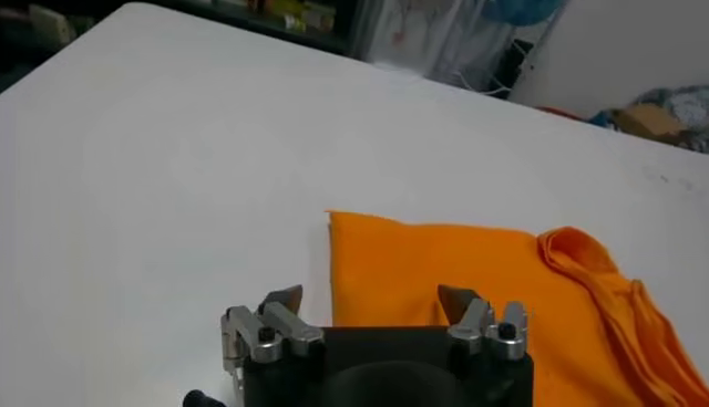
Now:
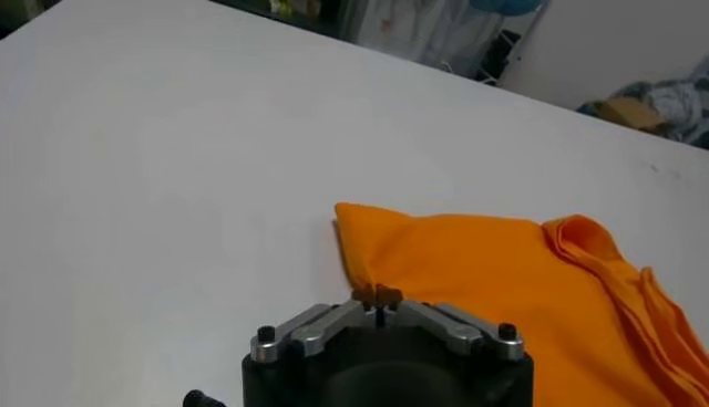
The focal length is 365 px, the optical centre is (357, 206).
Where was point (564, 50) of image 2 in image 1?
[578, 58]
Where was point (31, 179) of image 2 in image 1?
[55, 194]
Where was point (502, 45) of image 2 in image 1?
[515, 55]
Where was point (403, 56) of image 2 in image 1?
[415, 68]
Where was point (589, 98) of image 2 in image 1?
[606, 106]
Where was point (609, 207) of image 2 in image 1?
[611, 217]
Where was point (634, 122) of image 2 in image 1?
[653, 128]
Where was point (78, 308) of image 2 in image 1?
[91, 309]
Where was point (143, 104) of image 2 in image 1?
[156, 123]
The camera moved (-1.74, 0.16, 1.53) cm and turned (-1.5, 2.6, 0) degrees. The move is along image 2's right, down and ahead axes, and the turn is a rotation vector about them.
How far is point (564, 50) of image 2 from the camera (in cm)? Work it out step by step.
Match in image 1: (578, 58)
Lens distortion: small
Without the rotation = (578, 58) rotated by (1.5, -2.6, 0) degrees = (558, 51)
Shift in x = 558 − 564 = -6 px, too small to triangulate
Depth ≈ 198.3 cm
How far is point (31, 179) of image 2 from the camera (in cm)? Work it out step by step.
Match in image 1: (55, 194)
Lens distortion: small
Without the rotation = (55, 194) rotated by (1.5, -2.6, 0) degrees = (26, 184)
Shift in x = 26 − 31 = -5 px, too small to triangulate
Depth ≈ 22.0 cm
